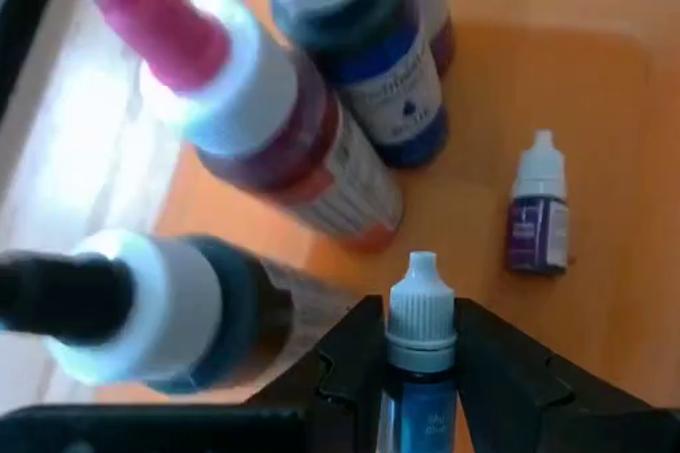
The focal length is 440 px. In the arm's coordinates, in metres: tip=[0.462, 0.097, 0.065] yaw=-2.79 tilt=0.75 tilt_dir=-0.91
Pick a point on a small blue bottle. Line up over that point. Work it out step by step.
Small blue bottle: at (420, 361)
Going straight down, the gripper lands at: (426, 321)
Offset right in the image ≈ 0.002 m
Offset up in the image ≈ -0.011 m
Image right, in the arm's axes = (cos(yaw), sin(yaw)) = (cos(-2.79), sin(-2.79)) = (-0.939, -0.344)
Image up, in the arm's axes = (-sin(yaw), cos(yaw)) = (0.344, -0.939)
Move = offset right · image right + offset up · image up = 0.002 · (-0.939, -0.344) + (-0.011) · (0.344, -0.939) = (-0.006, 0.010) m
Target = tip + move = (0.462, 0.097) + (-0.006, 0.010) = (0.456, 0.107) m
Length of the move = √((-0.006)² + 0.010²) = 0.012 m
Lined up before the move (within 0.02 m)? 0.012 < 0.02, so yes
